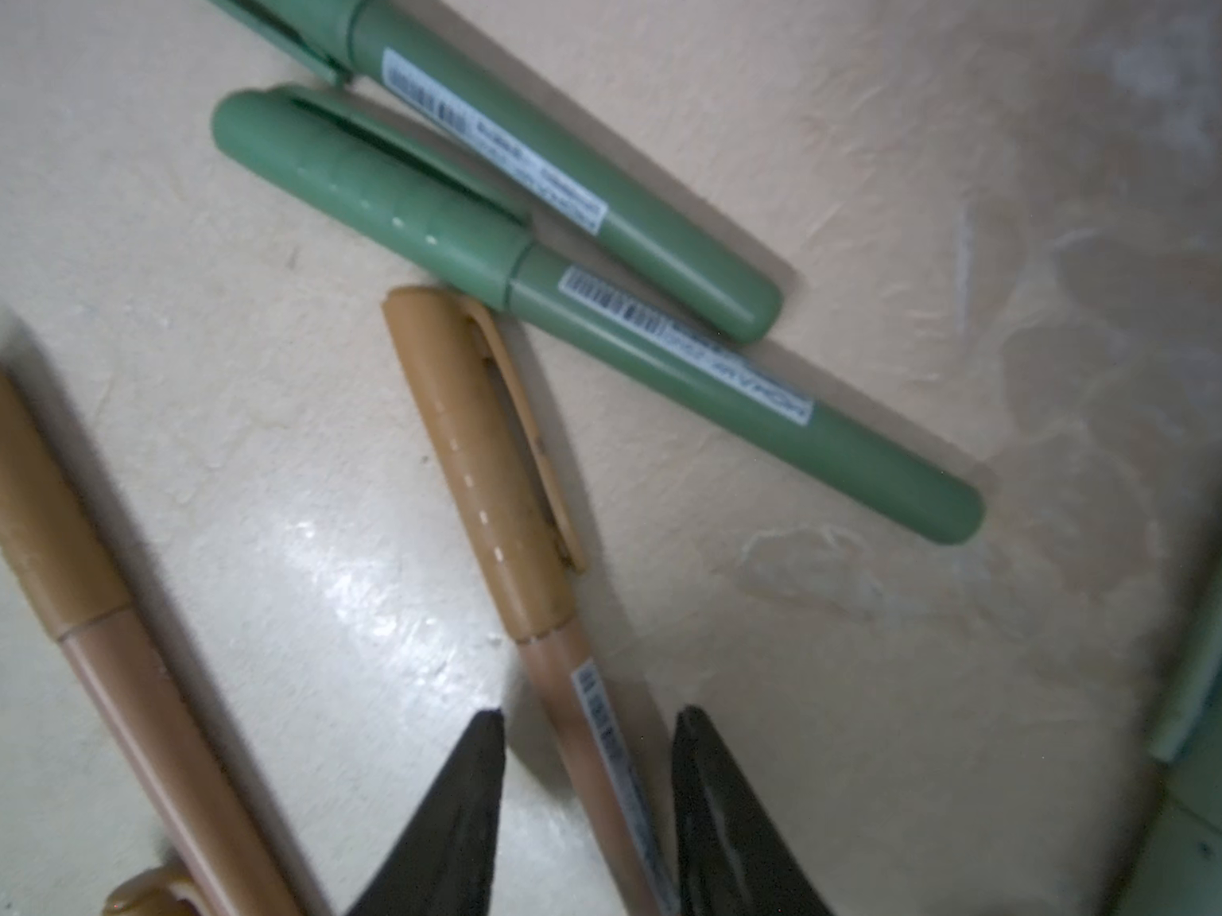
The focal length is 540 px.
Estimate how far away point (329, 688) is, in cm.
10.7
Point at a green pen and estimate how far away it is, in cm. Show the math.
Pixel: (339, 159)
Edge pixels: (230, 96), (979, 523)
Apparent size = √((979 − 230)² + (523 − 96)²) = 862 px
True size ≈ 13.6 cm
Distance from the camera = focal length × true size ÷ apparent size = 540 × 13.6 ÷ 862 = 8.5 cm
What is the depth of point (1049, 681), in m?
0.090
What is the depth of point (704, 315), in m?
0.086
